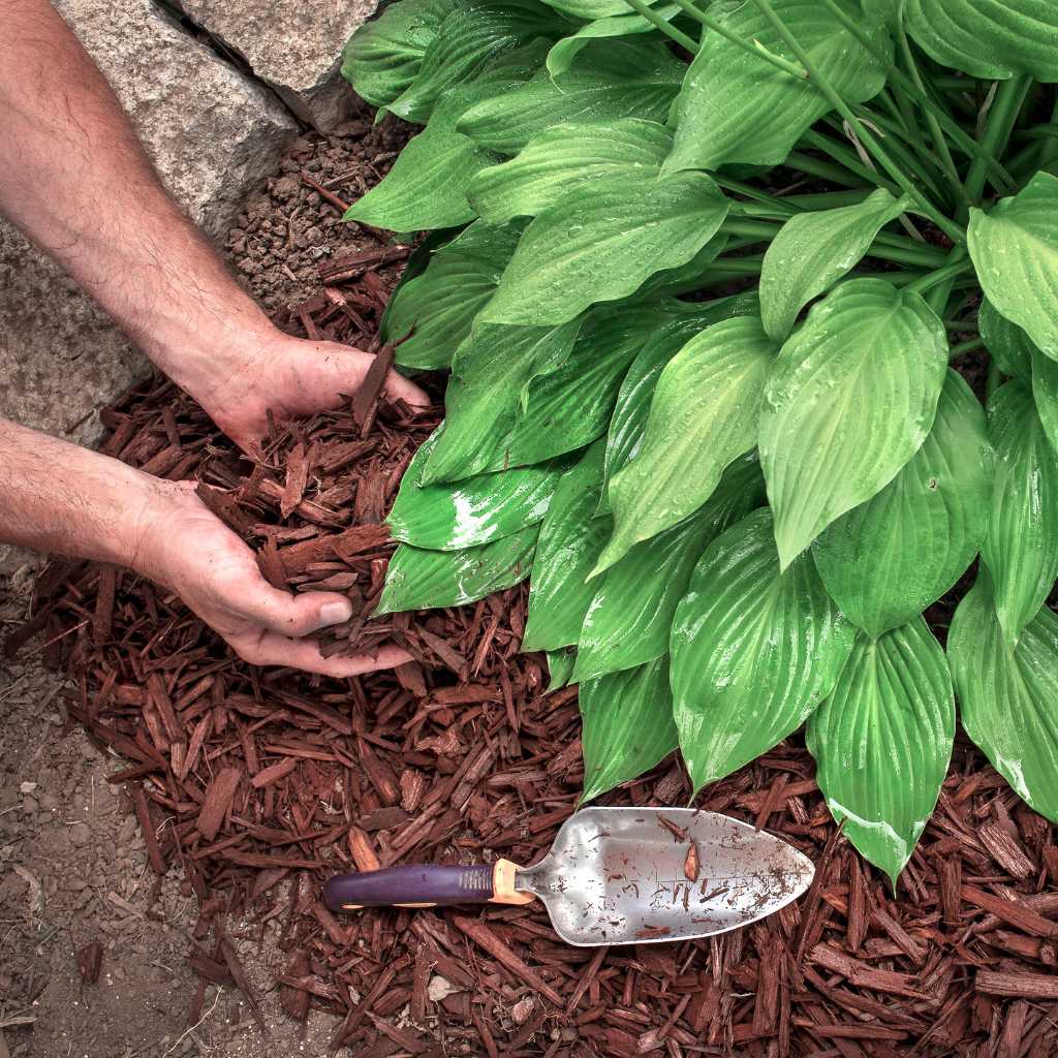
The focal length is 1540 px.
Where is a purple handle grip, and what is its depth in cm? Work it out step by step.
Position in the image: (408, 887)
Opposite edges: (323, 893), (491, 880)
Apparent span = sqrt((491 - 323)^2 + (893 - 880)^2) = 169 px
Physical span ≈ 10.5 cm
Distance = focal length * physical span / apparent span = 1540 * 10.5 / 169 = 95.7 cm
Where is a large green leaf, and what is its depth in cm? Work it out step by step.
Position in the image: (848, 404)
Opposite edges: (783, 565), (901, 292)
Apparent span = sqrt((901 - 783)^2 + (565 - 292)^2) = 297 px
Physical span ≈ 15.8 cm
Distance = focal length * physical span / apparent span = 1540 * 15.8 / 297 = 81.9 cm
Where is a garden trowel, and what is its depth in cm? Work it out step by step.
Position in the image: (612, 876)
Opposite edges: (323, 893), (810, 868)
Apparent span = sqrt((810 - 323)^2 + (893 - 868)^2) = 488 px
Physical span ≈ 30.7 cm
Distance = focal length * physical span / apparent span = 1540 * 30.7 / 488 = 96.9 cm
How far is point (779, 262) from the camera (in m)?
0.846
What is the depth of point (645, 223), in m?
0.884
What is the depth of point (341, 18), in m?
1.129
